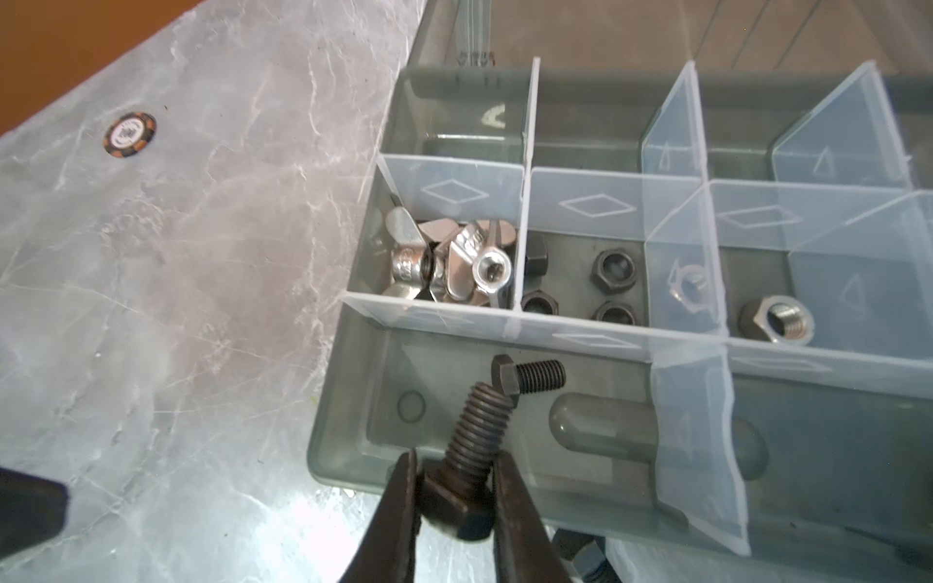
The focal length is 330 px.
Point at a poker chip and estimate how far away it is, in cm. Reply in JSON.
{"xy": [130, 134], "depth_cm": 25.7}
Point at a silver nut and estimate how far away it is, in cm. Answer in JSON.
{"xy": [787, 321], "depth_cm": 16.0}
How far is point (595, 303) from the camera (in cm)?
17.9
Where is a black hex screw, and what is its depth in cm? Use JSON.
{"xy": [474, 429], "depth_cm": 8.8}
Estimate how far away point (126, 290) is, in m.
0.216
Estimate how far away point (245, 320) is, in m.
0.201
